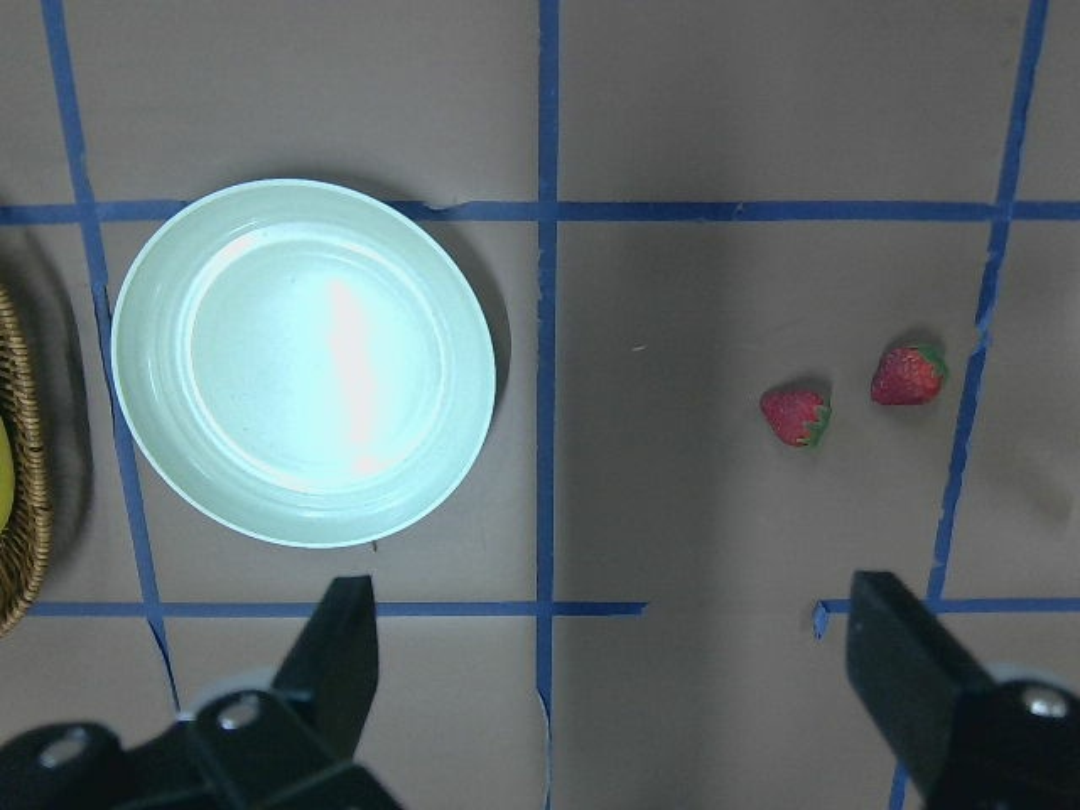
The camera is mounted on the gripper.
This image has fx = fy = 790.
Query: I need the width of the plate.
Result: approx. 19.9 cm
